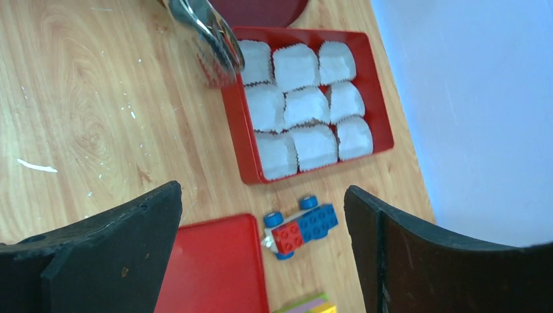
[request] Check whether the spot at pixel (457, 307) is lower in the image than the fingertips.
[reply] Yes
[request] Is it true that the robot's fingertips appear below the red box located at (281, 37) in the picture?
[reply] Yes
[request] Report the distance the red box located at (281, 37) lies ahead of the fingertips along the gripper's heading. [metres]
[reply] Around 0.309 m
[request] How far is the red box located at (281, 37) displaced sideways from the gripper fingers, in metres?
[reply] Right: 0.016 m
